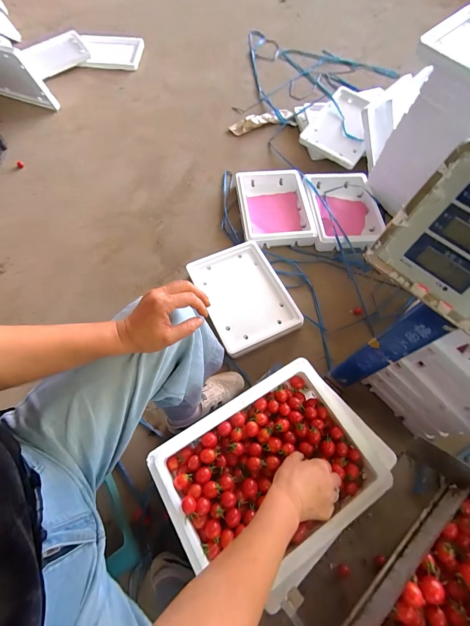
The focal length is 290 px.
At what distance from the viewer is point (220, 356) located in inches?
28.74

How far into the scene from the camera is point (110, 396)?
42.9cm

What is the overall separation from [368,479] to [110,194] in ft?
4.02

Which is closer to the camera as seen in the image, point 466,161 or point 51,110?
point 466,161

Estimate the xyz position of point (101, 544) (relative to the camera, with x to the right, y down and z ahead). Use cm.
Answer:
(-18.8, 32.5, 40.5)

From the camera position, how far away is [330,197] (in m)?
1.19

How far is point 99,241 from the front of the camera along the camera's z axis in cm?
105.2

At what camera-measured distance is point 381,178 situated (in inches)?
42.73

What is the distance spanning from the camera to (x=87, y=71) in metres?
1.49

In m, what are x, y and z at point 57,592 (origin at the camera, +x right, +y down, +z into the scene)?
(-0.198, 0.312, 0.322)

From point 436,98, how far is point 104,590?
130.2 cm

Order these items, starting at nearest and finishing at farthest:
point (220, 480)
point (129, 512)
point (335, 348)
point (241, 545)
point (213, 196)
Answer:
point (241, 545) < point (220, 480) < point (129, 512) < point (335, 348) < point (213, 196)

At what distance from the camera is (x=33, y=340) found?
35.8 cm

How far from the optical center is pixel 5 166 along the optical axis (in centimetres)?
117.5

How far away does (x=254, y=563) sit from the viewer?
315mm

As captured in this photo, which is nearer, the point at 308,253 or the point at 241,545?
the point at 241,545

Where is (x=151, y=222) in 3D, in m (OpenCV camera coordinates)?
(-0.316, -0.344, 1.096)

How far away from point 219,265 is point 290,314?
0.30 m

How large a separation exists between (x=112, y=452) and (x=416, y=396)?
2.204ft

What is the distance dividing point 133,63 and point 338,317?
1.67 meters

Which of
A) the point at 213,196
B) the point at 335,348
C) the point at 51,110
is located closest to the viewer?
the point at 335,348

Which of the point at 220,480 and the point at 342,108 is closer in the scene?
the point at 220,480

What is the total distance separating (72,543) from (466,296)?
20.76 inches
